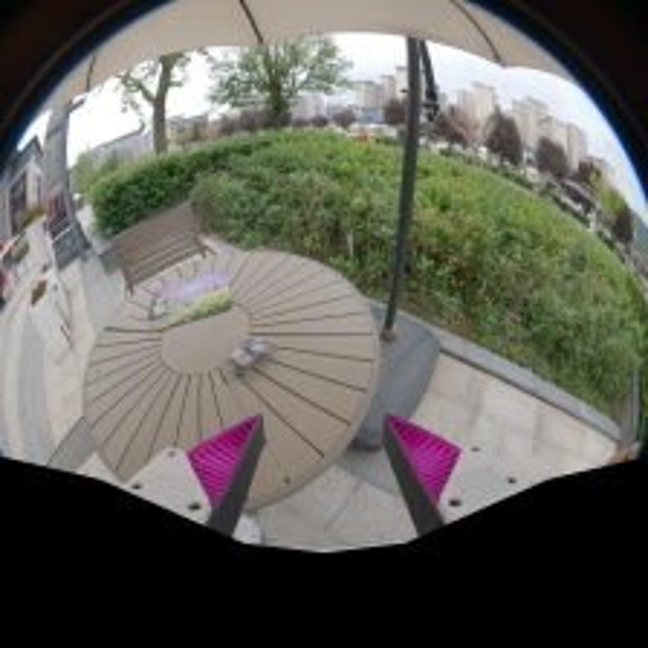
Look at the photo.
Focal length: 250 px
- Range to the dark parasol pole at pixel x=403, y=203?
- 34.2 inches.
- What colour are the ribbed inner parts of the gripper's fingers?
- Bright magenta pink
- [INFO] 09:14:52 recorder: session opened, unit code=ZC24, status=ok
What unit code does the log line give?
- ZC24
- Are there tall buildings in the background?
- Yes, there are tall buildings in the distance.
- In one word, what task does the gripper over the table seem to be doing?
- Grasping
